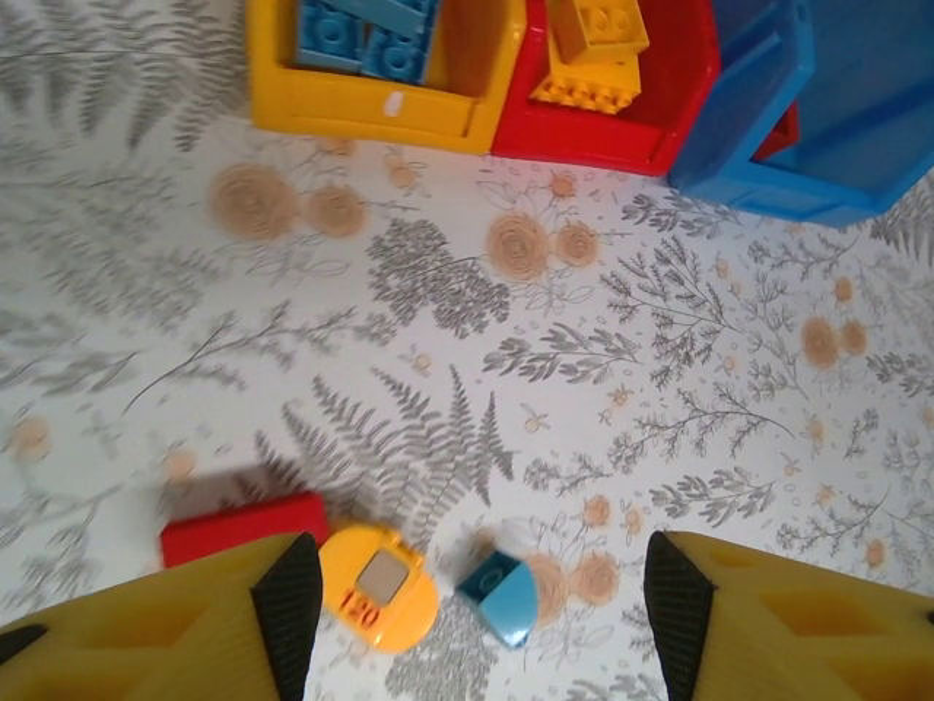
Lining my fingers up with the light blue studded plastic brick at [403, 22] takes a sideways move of 4cm to the left.
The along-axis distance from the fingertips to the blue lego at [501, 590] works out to 12cm.
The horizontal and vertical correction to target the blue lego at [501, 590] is 1cm to the right and 15cm down.
